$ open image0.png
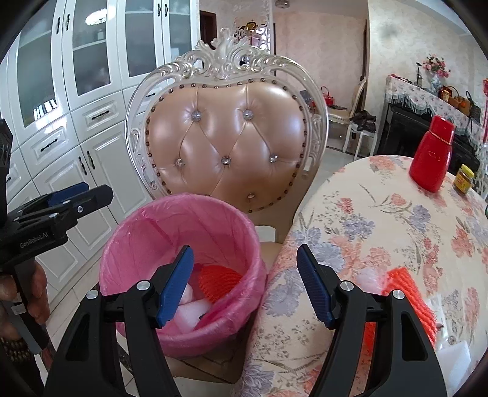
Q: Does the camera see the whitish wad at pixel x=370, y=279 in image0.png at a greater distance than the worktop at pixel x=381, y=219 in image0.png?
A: No
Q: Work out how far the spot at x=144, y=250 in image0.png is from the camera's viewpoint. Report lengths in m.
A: 0.309 m
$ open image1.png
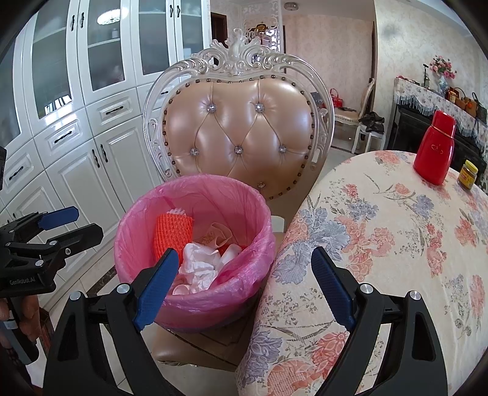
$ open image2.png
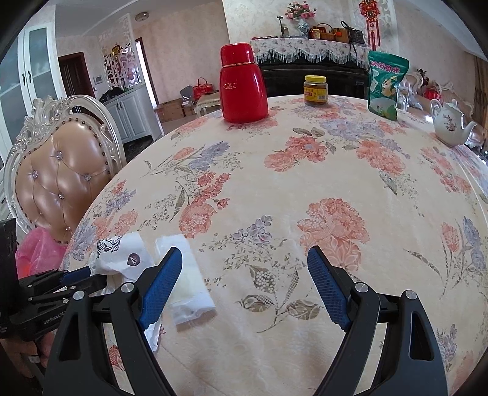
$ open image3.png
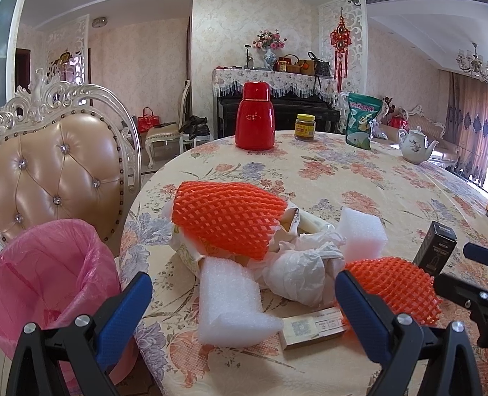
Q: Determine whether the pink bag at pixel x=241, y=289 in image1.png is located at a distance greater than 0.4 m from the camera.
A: No
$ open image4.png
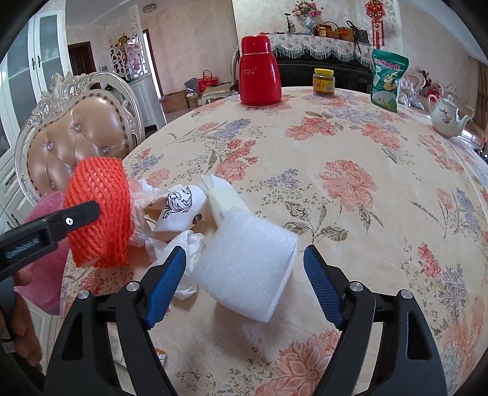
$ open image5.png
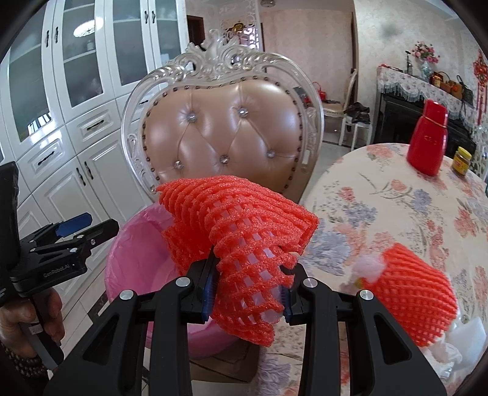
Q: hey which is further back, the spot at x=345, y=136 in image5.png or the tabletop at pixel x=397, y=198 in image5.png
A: The spot at x=345, y=136 in image5.png
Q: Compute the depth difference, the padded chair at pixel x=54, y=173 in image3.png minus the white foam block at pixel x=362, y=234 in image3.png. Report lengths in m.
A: 0.149 m
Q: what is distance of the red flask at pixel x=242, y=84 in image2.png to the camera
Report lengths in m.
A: 0.425 m
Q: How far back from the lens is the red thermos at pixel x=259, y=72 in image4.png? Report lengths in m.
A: 0.454 m
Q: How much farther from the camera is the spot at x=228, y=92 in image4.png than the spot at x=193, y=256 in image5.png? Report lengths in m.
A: 2.158 m
